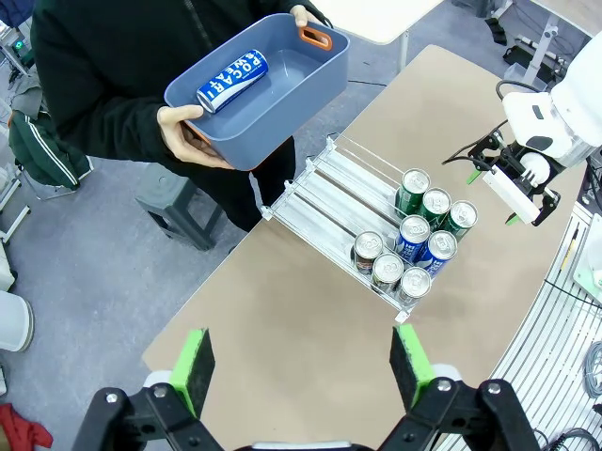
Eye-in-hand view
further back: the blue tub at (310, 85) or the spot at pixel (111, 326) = the spot at pixel (111, 326)
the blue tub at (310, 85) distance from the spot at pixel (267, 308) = 17.2 inches
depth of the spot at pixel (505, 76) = 71.6 inches
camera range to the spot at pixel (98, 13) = 16.0 inches
